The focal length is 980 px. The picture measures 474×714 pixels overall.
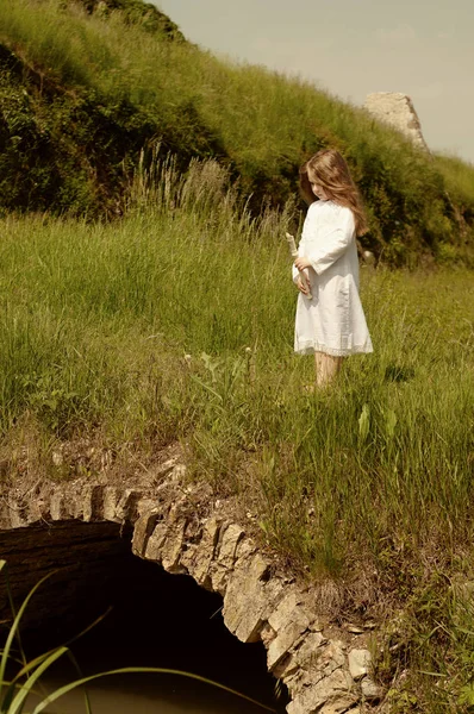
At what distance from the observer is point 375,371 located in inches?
245

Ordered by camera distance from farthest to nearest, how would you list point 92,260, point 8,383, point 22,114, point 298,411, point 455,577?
point 22,114 → point 92,260 → point 8,383 → point 298,411 → point 455,577

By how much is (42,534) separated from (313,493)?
2347mm

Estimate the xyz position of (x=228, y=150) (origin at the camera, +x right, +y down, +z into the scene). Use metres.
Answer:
(-0.13, -3.09, 14.60)

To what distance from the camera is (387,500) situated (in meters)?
4.66

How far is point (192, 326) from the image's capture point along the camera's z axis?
7.49 m

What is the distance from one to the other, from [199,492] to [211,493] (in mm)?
78

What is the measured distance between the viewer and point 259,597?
4.73 m

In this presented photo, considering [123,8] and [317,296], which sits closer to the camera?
[317,296]

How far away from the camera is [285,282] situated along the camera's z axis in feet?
27.6

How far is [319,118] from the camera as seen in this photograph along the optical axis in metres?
17.4

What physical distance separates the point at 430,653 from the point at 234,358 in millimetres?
2886

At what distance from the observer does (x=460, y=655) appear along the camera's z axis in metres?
4.01

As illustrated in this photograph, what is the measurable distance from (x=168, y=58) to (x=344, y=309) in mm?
11054

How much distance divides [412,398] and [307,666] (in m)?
1.51

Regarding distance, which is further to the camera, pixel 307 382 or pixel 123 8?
pixel 123 8

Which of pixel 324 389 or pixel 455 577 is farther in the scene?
pixel 324 389

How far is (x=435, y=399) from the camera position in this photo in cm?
513

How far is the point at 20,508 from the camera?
5.82m

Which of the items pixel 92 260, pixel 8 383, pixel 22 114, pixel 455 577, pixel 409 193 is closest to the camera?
pixel 455 577

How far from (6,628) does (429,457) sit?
416cm

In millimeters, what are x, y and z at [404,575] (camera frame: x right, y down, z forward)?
(758, 990, 4418)

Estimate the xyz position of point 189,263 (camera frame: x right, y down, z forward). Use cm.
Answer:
(-41, -82, 859)
